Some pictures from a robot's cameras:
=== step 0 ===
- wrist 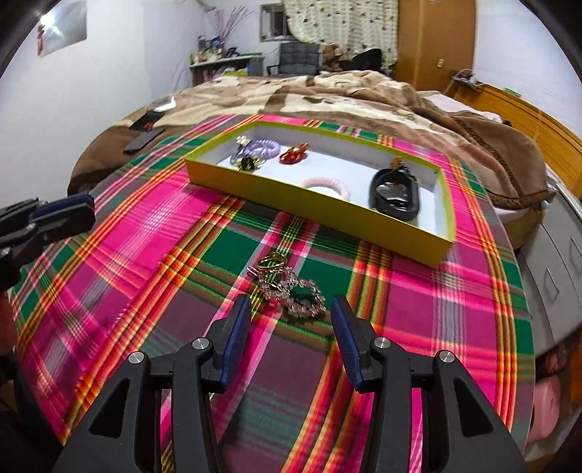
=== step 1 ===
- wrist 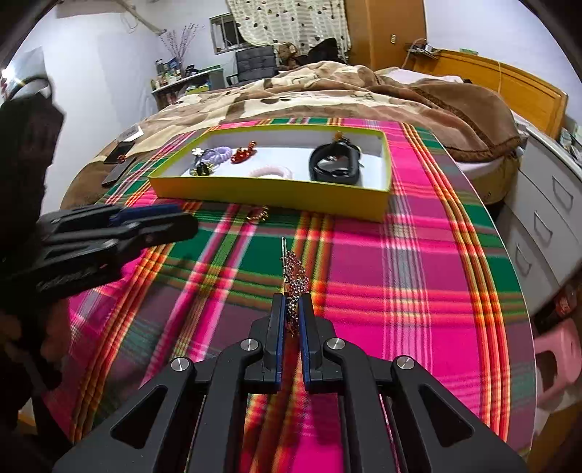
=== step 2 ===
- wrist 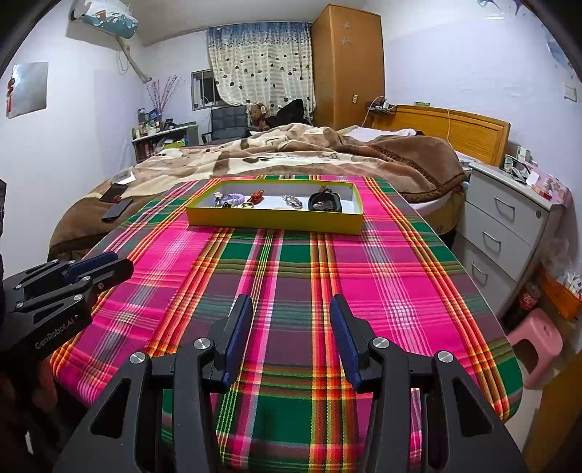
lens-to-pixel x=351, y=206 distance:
398 millimeters
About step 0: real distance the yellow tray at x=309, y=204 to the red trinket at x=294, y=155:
117 millimeters
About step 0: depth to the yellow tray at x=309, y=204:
183 millimeters
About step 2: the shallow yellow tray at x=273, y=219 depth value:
321 millimeters
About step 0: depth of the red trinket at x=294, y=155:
268 millimeters
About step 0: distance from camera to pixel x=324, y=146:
288 millimeters
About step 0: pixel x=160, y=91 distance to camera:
1461 millimeters
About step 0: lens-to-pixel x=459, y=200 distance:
235 millimeters
